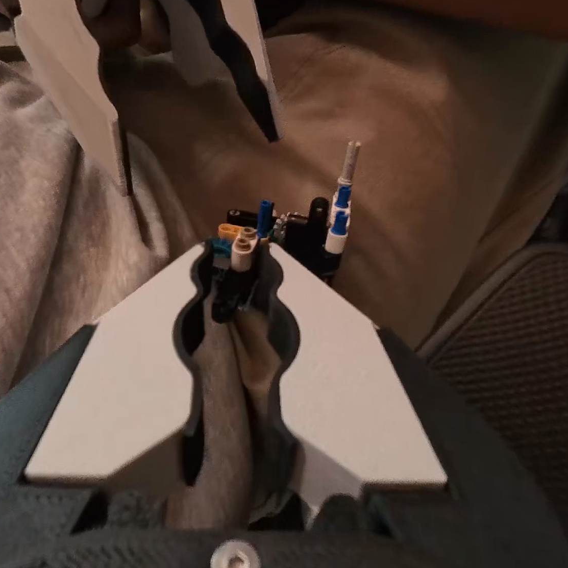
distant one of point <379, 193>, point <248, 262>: point <379, 193>
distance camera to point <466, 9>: 7.5in
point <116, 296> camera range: 5.9in
